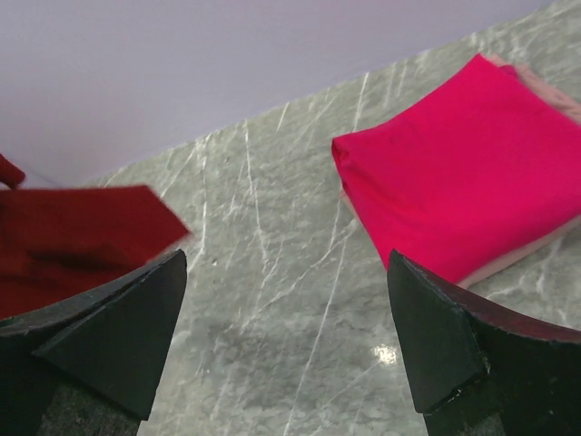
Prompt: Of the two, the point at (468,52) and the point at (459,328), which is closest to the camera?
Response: The point at (459,328).

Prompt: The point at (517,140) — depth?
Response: Approximately 360 millimeters.

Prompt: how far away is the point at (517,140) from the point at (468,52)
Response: Approximately 222 millimeters.

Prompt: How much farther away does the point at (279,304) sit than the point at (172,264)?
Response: Approximately 347 millimeters.

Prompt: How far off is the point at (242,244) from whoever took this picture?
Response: Approximately 556 millimeters.

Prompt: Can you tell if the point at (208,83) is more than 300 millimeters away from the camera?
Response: Yes.

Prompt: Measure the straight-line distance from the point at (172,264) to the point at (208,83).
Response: Approximately 558 millimeters.

